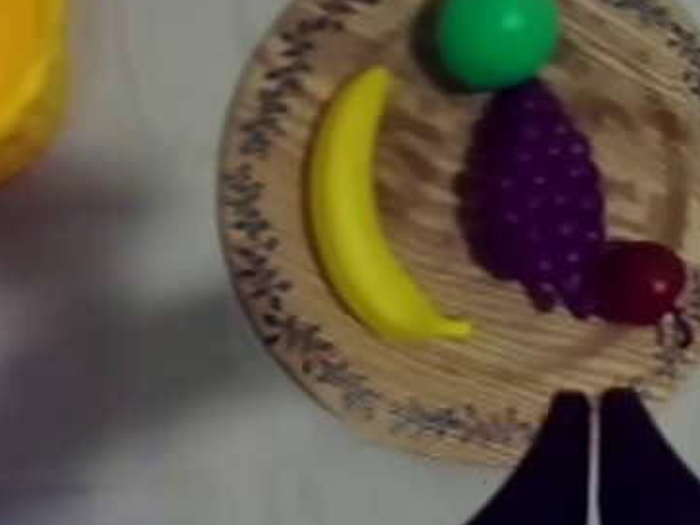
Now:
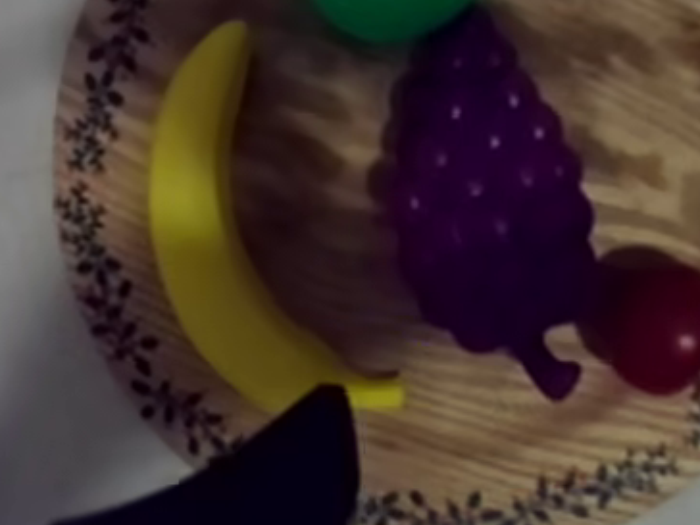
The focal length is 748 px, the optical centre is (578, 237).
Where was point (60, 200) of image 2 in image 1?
[226, 175]
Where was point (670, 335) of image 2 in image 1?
[649, 281]
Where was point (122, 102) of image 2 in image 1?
[287, 111]
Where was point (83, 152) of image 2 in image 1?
[251, 143]
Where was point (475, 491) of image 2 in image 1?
[511, 406]
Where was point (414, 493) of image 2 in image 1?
[468, 406]
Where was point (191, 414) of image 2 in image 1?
[309, 342]
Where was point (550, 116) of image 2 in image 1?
[583, 142]
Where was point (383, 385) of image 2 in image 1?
[456, 323]
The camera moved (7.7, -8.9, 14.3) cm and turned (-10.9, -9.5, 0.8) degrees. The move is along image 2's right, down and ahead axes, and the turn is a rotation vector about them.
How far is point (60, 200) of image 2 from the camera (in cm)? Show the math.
Match in image 1: (226, 175)
Lens distortion: too large to triangulate
Estimated depth ~ 24.1 cm
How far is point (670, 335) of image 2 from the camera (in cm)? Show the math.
Match in image 1: (649, 281)
Lens distortion: small
With the camera's turn undone = (649, 281) rotated by (10.9, 9.5, -0.8) degrees = (778, 135)
Parallax in y = 135 - 335 = -200 px
Pixels from centre = 135 - 237 = -102 px
Depth = (focal length * move down - pixels from centre * move ahead) / parallax = (748 * (-8.9) - (-102) * 14.3) / (-200) = (-6657.2 - (-1458.6)) / (-200) = -5198.6 / (-200) = 26.0 cm
